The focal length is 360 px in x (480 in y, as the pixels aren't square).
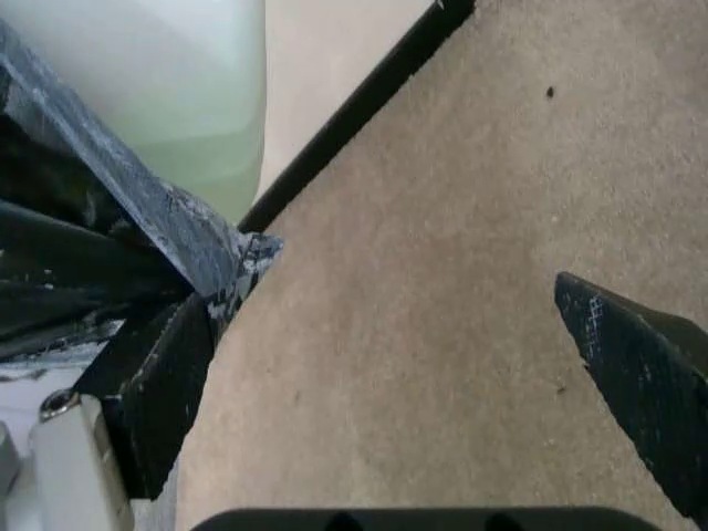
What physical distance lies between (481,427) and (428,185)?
0.851ft

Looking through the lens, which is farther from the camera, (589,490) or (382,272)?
(382,272)

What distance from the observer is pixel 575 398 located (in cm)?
33.4

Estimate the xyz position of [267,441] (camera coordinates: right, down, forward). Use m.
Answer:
(-0.138, 0.218, 0.594)

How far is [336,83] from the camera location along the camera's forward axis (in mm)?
600

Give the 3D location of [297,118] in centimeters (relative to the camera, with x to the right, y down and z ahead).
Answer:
(-9.4, -19.3, 63.0)

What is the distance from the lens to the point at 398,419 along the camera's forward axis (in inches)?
17.69

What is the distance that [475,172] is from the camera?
476 mm

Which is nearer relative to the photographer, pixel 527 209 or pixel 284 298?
pixel 527 209

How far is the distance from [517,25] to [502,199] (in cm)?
19.9

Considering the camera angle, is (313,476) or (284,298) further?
(284,298)

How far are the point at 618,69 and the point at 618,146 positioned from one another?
0.240 feet

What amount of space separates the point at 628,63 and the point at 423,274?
0.933ft

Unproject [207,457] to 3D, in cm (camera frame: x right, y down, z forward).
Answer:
(-27.7, 27.7, 69.2)

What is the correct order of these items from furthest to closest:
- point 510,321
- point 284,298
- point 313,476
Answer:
point 284,298, point 313,476, point 510,321

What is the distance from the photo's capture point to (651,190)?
0.340 metres

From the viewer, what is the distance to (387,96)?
24.50 inches

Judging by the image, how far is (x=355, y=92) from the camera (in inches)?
24.20

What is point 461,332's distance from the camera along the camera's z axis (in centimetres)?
42.7

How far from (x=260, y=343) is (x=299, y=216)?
19.8 cm

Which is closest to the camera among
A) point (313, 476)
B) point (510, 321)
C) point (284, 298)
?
point (510, 321)

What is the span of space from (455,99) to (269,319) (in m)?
0.432

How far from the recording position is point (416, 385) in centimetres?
44.6
